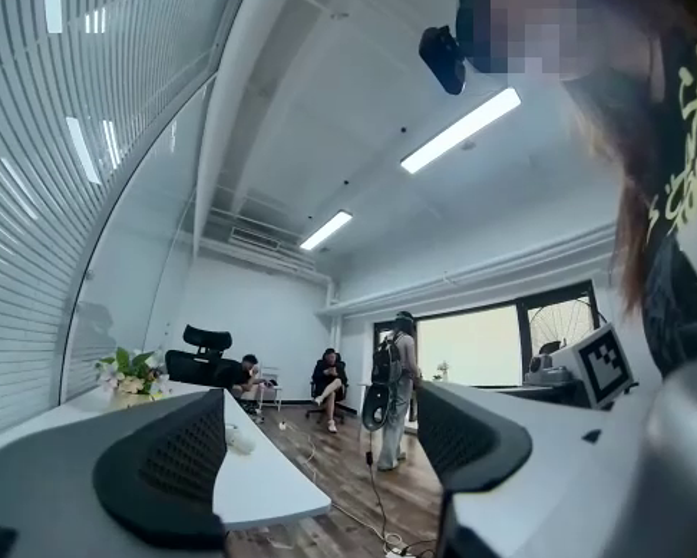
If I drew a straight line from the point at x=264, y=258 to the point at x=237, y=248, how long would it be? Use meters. 0.53
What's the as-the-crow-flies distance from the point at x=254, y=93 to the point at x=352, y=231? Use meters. 2.54
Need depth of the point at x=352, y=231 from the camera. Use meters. 3.75
